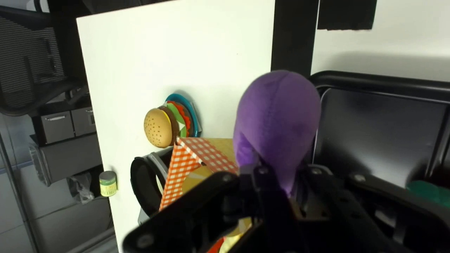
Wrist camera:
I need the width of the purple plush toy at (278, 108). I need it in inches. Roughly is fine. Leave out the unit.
2
